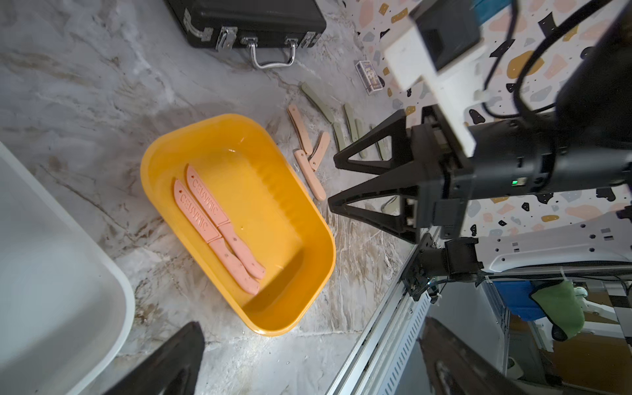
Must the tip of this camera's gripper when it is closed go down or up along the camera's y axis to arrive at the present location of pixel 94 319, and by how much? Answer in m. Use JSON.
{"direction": "down", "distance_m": 0.051}

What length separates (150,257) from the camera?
25.0cm

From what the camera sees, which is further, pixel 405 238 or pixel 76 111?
pixel 76 111

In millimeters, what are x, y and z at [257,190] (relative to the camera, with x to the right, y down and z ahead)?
(-85, -21, 344)

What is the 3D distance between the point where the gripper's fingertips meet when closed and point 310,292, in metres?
0.206

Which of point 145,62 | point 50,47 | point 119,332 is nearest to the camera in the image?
point 119,332

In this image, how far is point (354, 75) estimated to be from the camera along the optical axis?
61.8 centimetres

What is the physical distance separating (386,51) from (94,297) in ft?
1.035

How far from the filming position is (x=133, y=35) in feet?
0.964

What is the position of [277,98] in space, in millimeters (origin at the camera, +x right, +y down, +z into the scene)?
(-67, -189, 421)

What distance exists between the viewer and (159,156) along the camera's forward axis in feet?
0.771

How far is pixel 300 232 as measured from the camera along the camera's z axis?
361 mm

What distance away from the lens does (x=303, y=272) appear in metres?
0.344

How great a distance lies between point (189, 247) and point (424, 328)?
0.209 m

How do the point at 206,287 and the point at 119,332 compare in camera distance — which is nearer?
the point at 119,332

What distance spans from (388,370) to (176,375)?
1.522ft

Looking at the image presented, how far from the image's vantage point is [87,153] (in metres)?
0.238

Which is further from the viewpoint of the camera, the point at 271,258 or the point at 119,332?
the point at 271,258

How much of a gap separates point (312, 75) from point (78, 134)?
0.420 metres

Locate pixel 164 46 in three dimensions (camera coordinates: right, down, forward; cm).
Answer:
(-21.0, -21.1, 31.5)

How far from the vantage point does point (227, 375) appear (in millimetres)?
266

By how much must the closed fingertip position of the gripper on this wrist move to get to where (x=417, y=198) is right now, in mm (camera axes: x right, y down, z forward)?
(73, -55, 60)

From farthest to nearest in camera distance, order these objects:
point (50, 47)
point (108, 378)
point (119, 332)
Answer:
point (50, 47) → point (108, 378) → point (119, 332)

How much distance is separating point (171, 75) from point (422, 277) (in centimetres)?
62.2

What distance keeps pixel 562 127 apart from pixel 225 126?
311 millimetres

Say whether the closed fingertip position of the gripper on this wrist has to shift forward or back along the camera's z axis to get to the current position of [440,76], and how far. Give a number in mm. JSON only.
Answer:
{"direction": "forward", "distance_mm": 31}

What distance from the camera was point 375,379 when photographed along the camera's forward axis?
1.314 feet
